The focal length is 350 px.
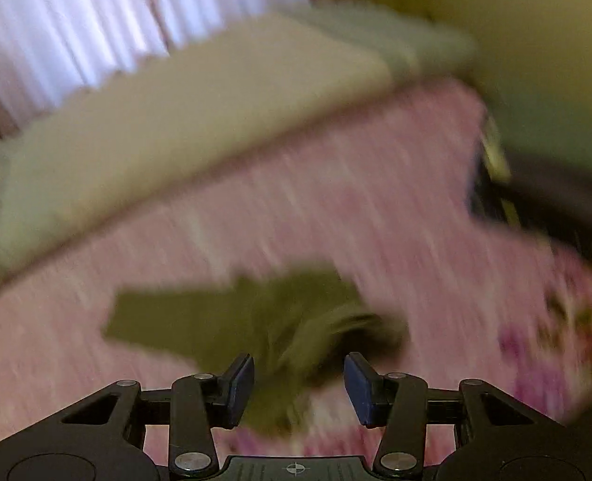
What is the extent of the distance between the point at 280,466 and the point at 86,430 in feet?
0.140

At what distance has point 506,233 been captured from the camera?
22.74 inches

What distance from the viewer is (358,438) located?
0.414 m

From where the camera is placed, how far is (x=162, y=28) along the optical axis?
4.449 feet

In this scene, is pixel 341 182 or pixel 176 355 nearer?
pixel 176 355

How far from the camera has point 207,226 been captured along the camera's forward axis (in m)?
0.701

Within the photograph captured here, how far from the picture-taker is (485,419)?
0.209ft

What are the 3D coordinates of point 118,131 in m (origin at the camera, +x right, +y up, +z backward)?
(-0.478, 0.305, -0.831)

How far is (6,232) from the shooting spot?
0.670 metres

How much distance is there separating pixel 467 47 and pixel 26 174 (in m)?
1.343

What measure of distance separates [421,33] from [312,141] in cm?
55.7

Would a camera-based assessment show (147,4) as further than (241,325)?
Yes

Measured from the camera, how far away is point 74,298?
0.647 metres

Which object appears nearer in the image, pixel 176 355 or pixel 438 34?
pixel 176 355

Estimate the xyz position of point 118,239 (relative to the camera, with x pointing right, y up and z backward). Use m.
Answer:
(-0.405, 0.010, -0.726)

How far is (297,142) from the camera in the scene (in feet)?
2.627

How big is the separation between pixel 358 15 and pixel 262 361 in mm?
1194

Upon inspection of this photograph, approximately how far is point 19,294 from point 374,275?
0.856 metres

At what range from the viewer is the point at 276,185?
2.434ft

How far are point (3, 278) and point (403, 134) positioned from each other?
105.7cm

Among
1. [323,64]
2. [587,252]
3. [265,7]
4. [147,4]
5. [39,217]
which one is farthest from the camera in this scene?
[265,7]

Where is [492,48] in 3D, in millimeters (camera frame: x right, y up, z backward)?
(975, 998, -1363)

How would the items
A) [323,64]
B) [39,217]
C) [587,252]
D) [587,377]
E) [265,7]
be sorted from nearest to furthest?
1. [587,377]
2. [587,252]
3. [39,217]
4. [323,64]
5. [265,7]
